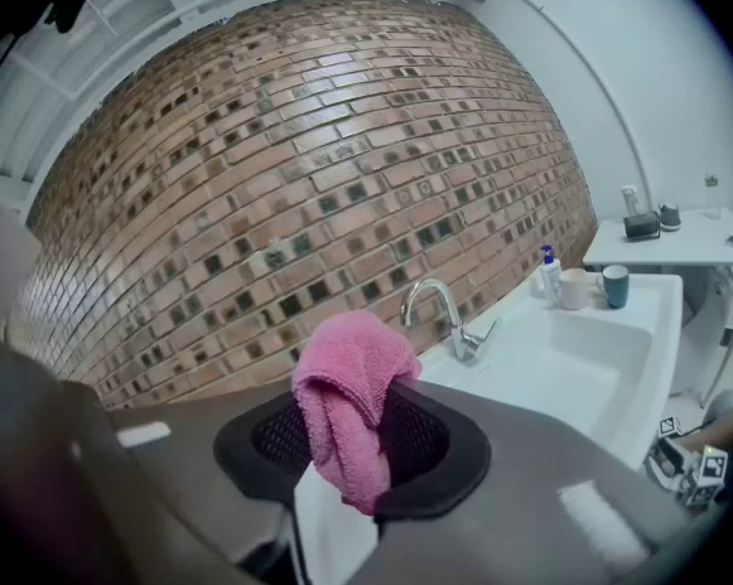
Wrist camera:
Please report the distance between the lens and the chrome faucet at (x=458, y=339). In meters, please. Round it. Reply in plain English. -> The distance between the lens and the chrome faucet at (x=458, y=339) is 0.46m.
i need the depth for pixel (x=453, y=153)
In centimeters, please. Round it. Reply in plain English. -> Pixel (x=453, y=153) sits 47cm from the camera.
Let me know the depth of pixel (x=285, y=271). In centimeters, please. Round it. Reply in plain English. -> Pixel (x=285, y=271) lies at roughly 42cm from the camera.
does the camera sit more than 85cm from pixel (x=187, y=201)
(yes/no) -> No
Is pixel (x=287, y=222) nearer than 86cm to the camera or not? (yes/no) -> Yes
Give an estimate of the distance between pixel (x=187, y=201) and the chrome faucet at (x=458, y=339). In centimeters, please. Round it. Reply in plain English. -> The chrome faucet at (x=458, y=339) lies at a distance from pixel (x=187, y=201) of about 79cm.
